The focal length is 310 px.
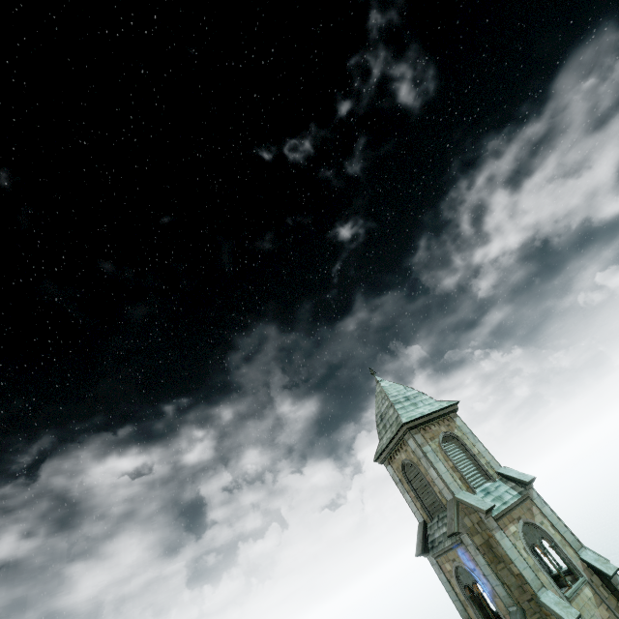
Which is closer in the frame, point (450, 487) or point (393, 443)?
point (450, 487)

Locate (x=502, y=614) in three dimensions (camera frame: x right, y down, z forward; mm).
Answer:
(9931, 15706, 15930)

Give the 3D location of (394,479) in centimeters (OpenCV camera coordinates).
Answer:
(644, 1292, 2356)

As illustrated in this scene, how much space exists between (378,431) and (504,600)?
11657 mm

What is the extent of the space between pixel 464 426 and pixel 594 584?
9.43m

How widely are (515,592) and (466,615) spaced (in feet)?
14.6

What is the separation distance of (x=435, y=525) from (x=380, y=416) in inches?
309

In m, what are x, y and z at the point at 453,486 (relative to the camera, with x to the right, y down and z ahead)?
(8.88, 10.91, 19.12)

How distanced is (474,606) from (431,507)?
16.2ft

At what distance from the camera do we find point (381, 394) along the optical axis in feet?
84.8

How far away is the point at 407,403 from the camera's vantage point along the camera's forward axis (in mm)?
23984

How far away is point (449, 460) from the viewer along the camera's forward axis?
20.4 metres

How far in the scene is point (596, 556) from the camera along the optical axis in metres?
16.7

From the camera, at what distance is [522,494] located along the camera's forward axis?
1858 centimetres

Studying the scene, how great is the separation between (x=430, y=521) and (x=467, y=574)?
3.18m

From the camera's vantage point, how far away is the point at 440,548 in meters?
18.8

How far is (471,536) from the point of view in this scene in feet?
56.4

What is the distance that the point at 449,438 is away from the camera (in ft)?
71.4

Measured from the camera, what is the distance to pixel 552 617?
14.5 metres

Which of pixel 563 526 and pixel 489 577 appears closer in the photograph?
pixel 489 577

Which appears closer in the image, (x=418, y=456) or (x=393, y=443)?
(x=418, y=456)
